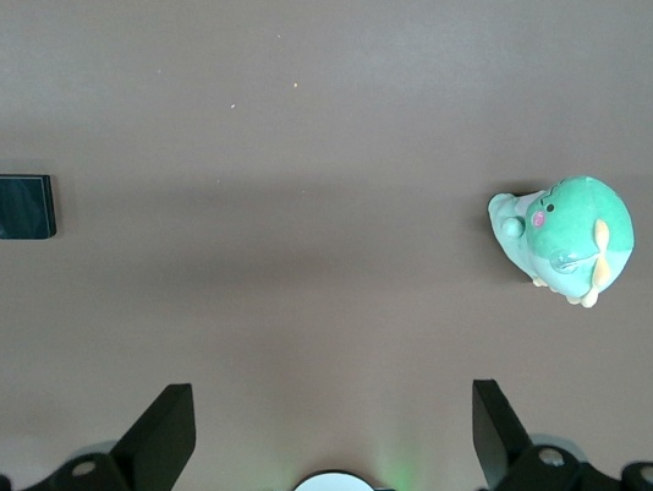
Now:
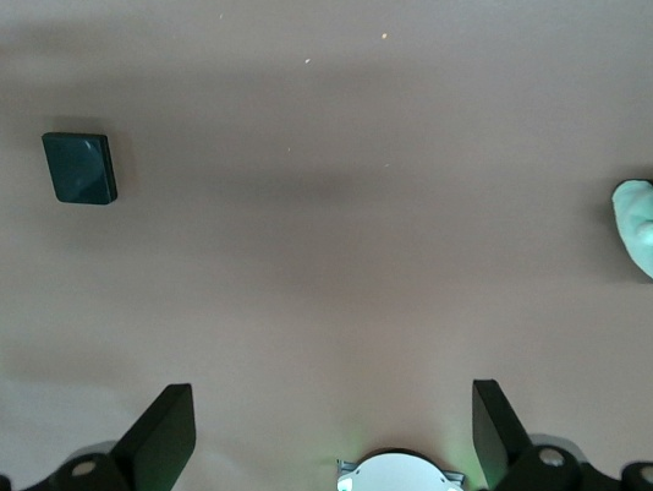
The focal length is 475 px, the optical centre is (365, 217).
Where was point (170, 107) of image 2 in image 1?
[112, 148]
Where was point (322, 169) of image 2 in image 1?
[248, 197]
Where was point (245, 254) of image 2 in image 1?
[178, 280]
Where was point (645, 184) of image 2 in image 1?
[509, 195]
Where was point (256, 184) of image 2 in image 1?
[189, 213]
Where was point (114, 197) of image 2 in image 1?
[53, 232]
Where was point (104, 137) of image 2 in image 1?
[47, 177]
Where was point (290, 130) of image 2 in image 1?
[219, 164]
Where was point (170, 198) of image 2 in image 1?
[108, 231]
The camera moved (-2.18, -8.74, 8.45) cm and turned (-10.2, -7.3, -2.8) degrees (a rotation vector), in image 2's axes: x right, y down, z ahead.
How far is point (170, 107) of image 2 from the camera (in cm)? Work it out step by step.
In image 1: (112, 148)
Lens distortion: small
Without the rotation = (112, 148) rotated by (10.2, 7.3, 2.8) degrees = (182, 54)
Parallax in y = 54 - 107 = -53 px
Pixels from centre = 54 - 217 = -163 px
Depth = (focal length * move down - pixels from centre * move ahead) / parallax = (475 * (-8.74) - (-163) * 8.45) / (-53) = (-4151.5 - (-1377.35)) / (-53) = -2774.15 / (-53) = 52.3 cm
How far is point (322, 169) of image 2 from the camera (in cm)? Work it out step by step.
In image 1: (248, 197)
Lens distortion: small
Without the rotation = (248, 197) rotated by (10.2, 7.3, 2.8) degrees = (312, 108)
Parallax in y = 108 - 169 = -61 px
Pixels from centre = 108 - 217 = -109 px
Depth = (focal length * move down - pixels from centre * move ahead) / parallax = (475 * (-8.74) - (-109) * 8.45) / (-61) = (-4151.5 - (-921.05)) / (-61) = -3230.45 / (-61) = 53.0 cm
